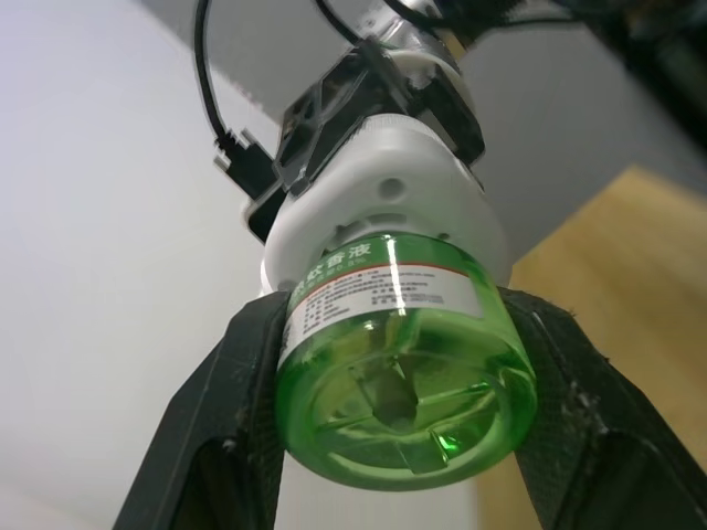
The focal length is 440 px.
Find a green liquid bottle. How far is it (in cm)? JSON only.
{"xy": [415, 416], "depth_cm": 7.3}
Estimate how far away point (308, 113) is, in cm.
12.8
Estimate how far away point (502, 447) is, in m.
0.074
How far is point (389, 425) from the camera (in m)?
0.073
